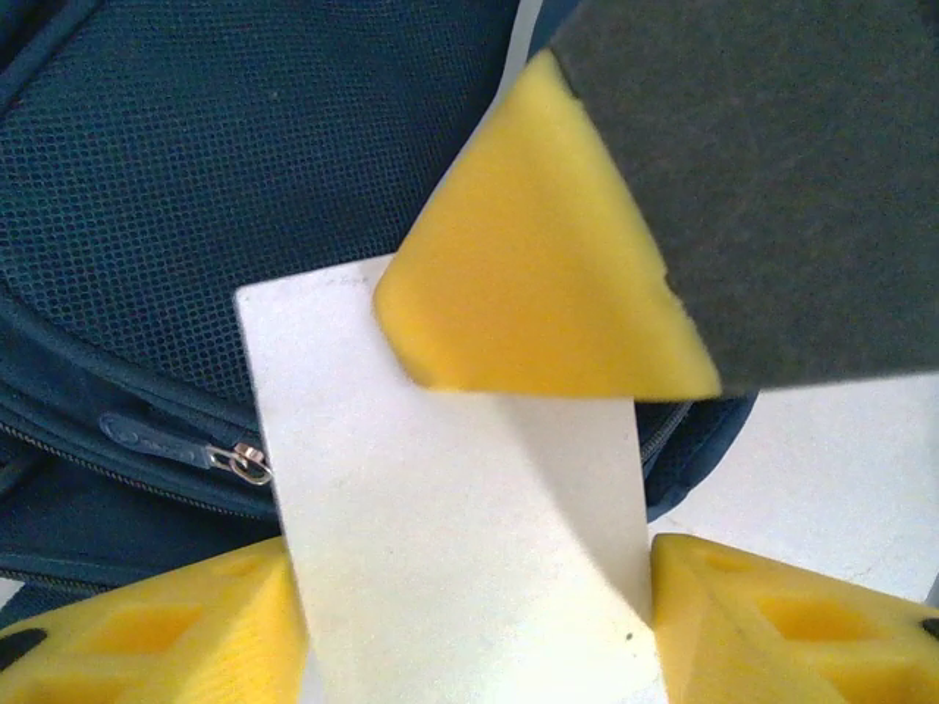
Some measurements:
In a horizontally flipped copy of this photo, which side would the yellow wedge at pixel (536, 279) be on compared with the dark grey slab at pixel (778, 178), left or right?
right

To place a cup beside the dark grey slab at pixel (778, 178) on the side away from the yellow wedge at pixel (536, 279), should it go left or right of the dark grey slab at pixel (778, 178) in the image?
right

